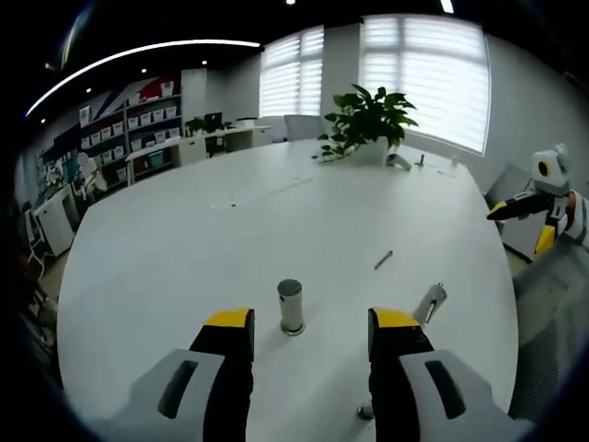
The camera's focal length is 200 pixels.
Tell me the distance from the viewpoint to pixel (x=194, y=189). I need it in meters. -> 0.491 meters
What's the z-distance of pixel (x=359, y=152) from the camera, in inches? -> 32.1 inches
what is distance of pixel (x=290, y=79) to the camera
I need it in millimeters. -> 2878 millimeters
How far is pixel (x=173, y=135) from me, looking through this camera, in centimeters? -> 353.7 centimeters
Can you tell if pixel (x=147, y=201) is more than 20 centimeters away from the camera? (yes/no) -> Yes
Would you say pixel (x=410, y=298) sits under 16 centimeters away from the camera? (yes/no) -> No
